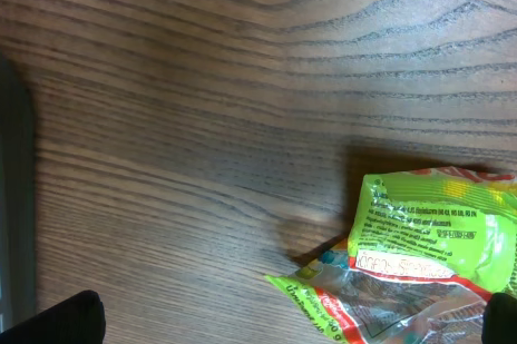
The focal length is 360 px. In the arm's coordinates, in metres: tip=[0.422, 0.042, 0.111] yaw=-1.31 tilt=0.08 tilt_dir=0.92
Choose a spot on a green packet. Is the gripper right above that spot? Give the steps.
Green packet: pixel (455, 241)
Where the gripper would land: (298, 163)
Gap right in the image ≈ 0.073 m
Gap up in the image ≈ -0.016 m
Image right, in the arm's axes = (cos(yaw), sin(yaw)) = (cos(-1.31), sin(-1.31)) = (0.258, -0.966)
Image up, in the arm's axes = (-sin(yaw), cos(yaw)) = (0.966, 0.258)
Move = gap right × image right + gap up × image up = 0.073 × (0.258, -0.966) + (-0.016) × (0.966, 0.258) = (0.003, -0.075) m
Goal = tip + move = (0.422, 0.042) + (0.003, -0.075) = (0.425, -0.033) m
Distance to move = √(0.003² + (-0.075)²) = 0.075 m
Lined up (within 0.02 m)? 0.075 ≥ 0.02, so no
